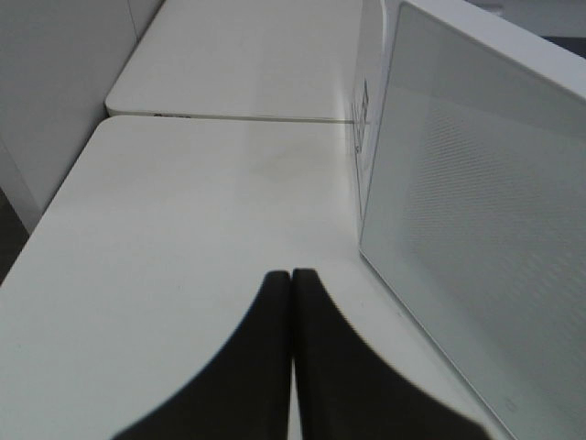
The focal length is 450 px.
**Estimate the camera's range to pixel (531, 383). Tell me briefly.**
The depth is 29.5 centimeters.

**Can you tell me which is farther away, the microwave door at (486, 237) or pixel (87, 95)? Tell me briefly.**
pixel (87, 95)

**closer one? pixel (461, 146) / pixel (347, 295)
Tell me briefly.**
Pixel (461, 146) is closer to the camera.

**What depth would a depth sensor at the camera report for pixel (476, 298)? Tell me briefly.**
Close to 31.8 centimeters.

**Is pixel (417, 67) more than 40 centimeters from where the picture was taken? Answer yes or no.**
No

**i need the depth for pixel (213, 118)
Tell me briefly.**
68.4 centimeters.

